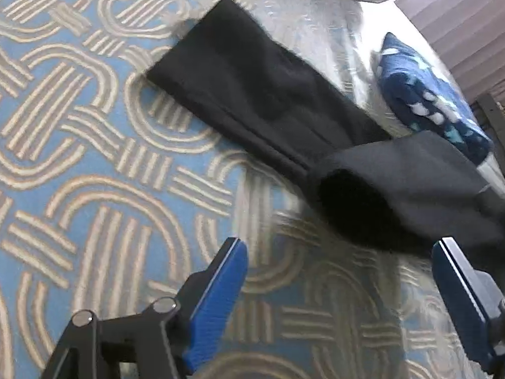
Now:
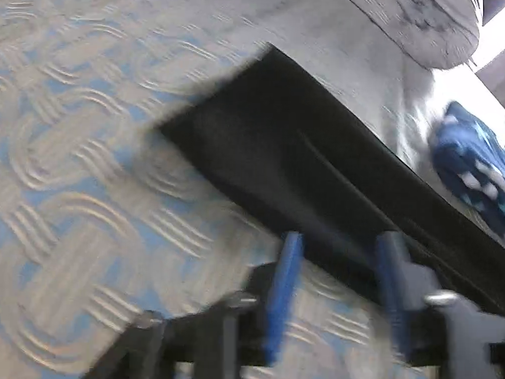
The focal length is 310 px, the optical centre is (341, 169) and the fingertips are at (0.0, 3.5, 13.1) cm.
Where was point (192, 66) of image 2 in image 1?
[158, 6]
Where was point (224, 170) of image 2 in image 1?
[223, 117]
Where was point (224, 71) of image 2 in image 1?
[189, 8]
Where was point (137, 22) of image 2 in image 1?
out of view
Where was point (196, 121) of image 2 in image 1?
[178, 65]
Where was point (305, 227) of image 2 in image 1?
[310, 173]
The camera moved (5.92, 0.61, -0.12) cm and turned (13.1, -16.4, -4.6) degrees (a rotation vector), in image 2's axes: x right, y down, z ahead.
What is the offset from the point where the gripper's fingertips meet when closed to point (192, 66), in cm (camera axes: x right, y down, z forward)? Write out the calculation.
Same point in image 1: (158, 6)
Lens distortion: too large to triangulate
Depth ≈ 23.1 cm
Right of the camera ≈ -12.6 cm
Down from the camera ≈ -8.7 cm
From the fingertips = (right, down, depth) - fingertips = (-12.6, -8.7, 23.1) - (0.0, 3.5, 13.1) = (-12.6, -12.2, 10.0) cm
If I closed now, would that point be between the fingertips? no
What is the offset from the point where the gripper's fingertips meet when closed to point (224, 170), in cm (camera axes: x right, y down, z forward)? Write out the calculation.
Same point in image 1: (223, 117)
Lens distortion: small
Corrected for the turn = (223, 117) rotated by (-13.1, 16.4, 4.6) degrees = (319, 185)
Shift in x = 319 - 224 = 95 px
Pixels from centre = 319 - 341 = -22 px
Depth = (focal length · move right - pixels from centre · move ahead) / shift = (310 · 5.92 - (-22) · (-0.12)) / 95 = (1835.2 - 2.64) / 95 = 1832.56 / 95 = 19.3 cm
Right of the camera ≈ -7.7 cm
Down from the camera ≈ 0.1 cm
From the fingertips = (right, down, depth) - fingertips = (-7.7, 0.1, 19.3) - (0.0, 3.5, 13.1) = (-7.7, -3.4, 6.2) cm
If I closed now, would that point be between the fingertips? no
